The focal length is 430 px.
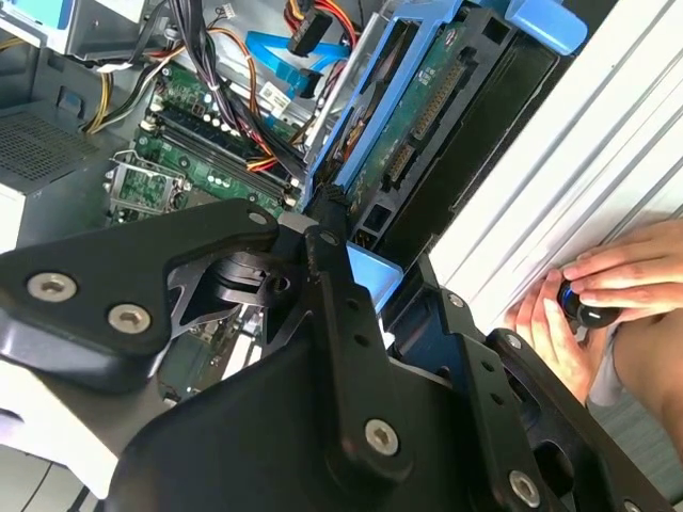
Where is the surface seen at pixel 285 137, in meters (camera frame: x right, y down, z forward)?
(-0.046, -0.101, 0.364)

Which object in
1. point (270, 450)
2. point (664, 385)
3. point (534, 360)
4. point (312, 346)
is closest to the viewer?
point (270, 450)

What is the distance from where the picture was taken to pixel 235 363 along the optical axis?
481 millimetres

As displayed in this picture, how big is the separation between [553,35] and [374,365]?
8.7 cm

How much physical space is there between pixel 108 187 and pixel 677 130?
0.55m

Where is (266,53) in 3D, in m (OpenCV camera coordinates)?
(-0.044, -0.121, 0.255)

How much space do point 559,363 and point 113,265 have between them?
486mm

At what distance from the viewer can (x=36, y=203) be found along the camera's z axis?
31.1 cm

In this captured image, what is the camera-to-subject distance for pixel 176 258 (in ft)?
0.27

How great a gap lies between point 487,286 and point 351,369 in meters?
0.45

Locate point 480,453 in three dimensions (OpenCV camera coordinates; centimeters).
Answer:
(2.4, 3.4, 7.0)

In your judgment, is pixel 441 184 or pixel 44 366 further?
pixel 441 184

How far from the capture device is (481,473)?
0.222 feet

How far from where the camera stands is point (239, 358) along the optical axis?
0.49 metres

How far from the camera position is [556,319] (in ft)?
1.42

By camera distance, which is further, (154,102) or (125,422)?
(154,102)

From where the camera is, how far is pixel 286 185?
0.42 meters

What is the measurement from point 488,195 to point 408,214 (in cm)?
34.0

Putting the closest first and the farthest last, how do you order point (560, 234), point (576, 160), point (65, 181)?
point (65, 181) < point (576, 160) < point (560, 234)

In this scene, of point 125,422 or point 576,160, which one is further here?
point 576,160

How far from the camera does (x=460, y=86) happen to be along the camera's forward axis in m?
0.11

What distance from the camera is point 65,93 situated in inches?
15.83

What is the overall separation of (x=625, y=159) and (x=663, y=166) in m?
0.04
